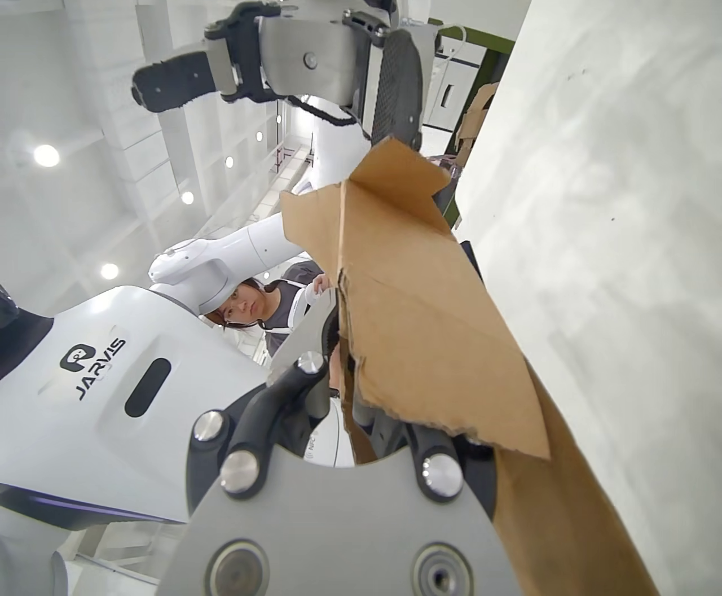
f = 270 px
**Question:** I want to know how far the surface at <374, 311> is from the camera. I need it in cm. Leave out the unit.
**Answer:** 7.8

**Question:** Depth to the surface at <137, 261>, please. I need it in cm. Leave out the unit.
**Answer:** 436.0

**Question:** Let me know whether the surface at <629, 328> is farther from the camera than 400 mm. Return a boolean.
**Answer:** false

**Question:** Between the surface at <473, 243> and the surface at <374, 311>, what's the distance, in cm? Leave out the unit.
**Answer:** 42.1

